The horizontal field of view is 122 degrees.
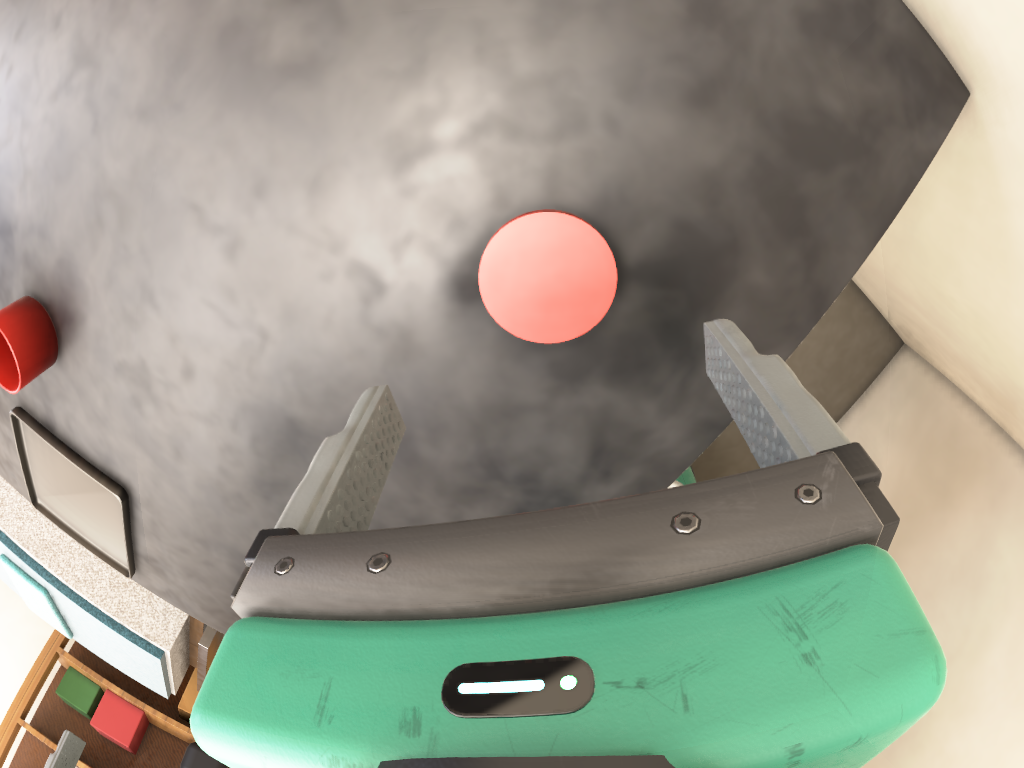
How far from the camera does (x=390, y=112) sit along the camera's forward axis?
7.13 inches

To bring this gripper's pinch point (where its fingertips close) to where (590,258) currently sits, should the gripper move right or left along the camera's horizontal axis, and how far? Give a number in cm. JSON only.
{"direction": "right", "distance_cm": 2.2}

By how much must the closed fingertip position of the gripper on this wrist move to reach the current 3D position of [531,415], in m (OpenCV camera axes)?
(-0.002, 0.019, 0.090)

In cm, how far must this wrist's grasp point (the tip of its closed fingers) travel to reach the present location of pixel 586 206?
8.6

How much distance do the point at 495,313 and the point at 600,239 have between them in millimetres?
58

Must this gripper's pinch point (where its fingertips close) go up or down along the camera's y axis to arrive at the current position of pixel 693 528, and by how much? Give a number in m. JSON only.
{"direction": "down", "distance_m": 0.024}

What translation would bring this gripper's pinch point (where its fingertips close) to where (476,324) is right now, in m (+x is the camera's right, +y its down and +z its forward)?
(-0.029, -0.027, 0.066)

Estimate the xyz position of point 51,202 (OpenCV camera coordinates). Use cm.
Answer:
(-29.9, -11.8, 19.4)

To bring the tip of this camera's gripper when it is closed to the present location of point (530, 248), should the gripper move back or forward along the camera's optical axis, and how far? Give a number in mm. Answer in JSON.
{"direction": "forward", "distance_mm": 38}

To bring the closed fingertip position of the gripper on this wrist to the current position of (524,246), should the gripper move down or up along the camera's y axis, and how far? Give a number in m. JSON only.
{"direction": "up", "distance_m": 0.057}

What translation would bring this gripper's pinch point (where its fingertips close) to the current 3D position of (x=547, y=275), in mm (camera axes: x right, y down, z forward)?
(4, -46, 44)

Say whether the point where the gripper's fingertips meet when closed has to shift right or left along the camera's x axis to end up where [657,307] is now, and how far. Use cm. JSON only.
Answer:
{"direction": "right", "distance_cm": 5.8}

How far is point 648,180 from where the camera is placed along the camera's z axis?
192 millimetres

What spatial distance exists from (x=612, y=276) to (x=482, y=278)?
58 mm

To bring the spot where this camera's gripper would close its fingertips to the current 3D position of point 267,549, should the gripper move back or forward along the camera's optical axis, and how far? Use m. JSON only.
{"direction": "back", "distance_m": 0.080}

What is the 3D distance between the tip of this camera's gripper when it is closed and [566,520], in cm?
9.3

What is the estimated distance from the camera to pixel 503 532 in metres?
0.076

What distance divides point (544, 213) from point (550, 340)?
0.060 meters

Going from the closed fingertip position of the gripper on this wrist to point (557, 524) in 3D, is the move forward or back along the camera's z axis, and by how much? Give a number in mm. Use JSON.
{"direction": "back", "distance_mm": 90}

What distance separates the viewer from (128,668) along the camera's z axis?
129.6 cm
